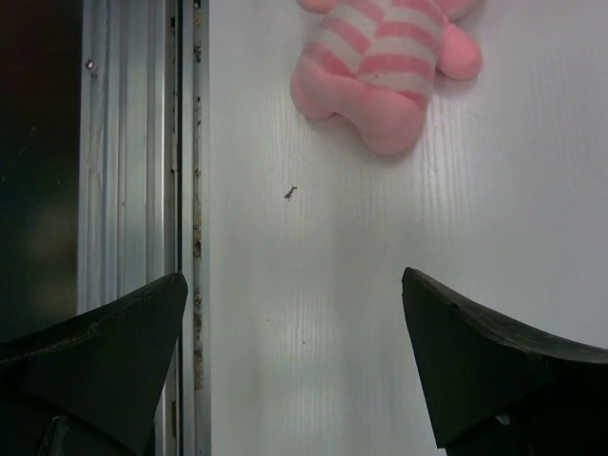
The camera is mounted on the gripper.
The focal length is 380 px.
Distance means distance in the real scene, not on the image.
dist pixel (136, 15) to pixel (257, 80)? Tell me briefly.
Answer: The estimated distance from pixel (257, 80) to pixel (136, 15) is 14.4 centimeters.
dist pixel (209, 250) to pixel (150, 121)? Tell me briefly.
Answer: The estimated distance from pixel (150, 121) to pixel (209, 250) is 13.0 centimeters.
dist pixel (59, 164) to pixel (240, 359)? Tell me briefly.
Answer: The estimated distance from pixel (240, 359) to pixel (59, 164) is 25.1 centimeters.
